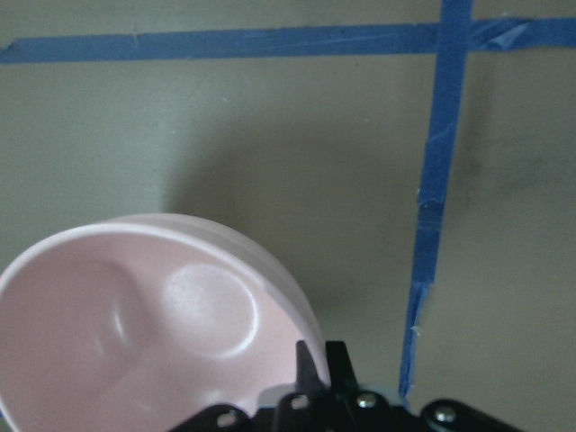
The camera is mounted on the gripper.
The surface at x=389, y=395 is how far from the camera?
Its depth is about 0.121 m.
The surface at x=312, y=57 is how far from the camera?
Its depth is about 0.153 m.
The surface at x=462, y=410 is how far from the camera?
Its depth is about 0.108 m.
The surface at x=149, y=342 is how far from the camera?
Its depth is about 0.189 m.
